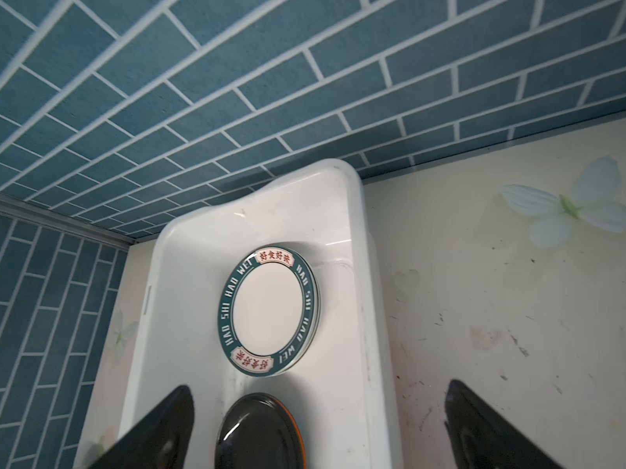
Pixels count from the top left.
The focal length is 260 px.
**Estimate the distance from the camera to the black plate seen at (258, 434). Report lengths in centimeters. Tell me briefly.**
Somewhere near 34.6 centimetres.

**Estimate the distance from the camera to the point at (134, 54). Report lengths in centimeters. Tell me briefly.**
Somewhere near 27.6 centimetres.

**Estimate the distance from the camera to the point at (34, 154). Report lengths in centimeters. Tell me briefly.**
Somewhere near 43.3 centimetres.

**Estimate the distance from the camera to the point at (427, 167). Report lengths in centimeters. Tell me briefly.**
Somewhere near 38.7 centimetres.

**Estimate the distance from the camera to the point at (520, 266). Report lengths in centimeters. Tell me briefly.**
Somewhere near 29.4 centimetres.

